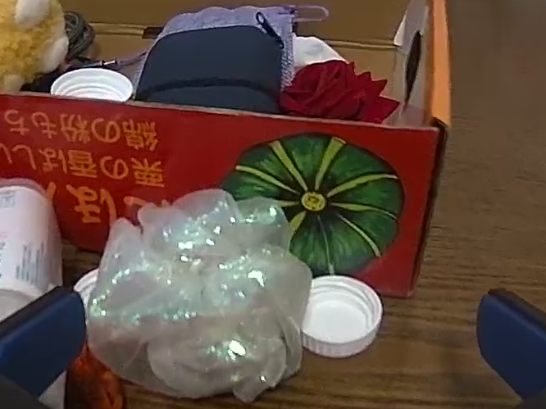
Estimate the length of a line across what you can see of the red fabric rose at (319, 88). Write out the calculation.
True span ≈ 4.5 cm
Endpoints: (286, 87), (382, 92)
Span in the image = √((382 − 286)² + (92 − 87)²) = 96 px
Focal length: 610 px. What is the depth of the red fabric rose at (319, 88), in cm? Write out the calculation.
Depth = focal length × true span ÷ span in the image = 610 × 4.5 ÷ 96 = 28.6 cm
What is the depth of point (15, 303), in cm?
15.3
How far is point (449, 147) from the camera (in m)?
0.300
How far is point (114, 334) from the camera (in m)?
0.151
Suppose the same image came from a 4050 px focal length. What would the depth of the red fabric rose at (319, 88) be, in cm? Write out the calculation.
Depth = focal length × true span ÷ span in the image = 4050 × 4.5 ÷ 96 = 189.8 cm
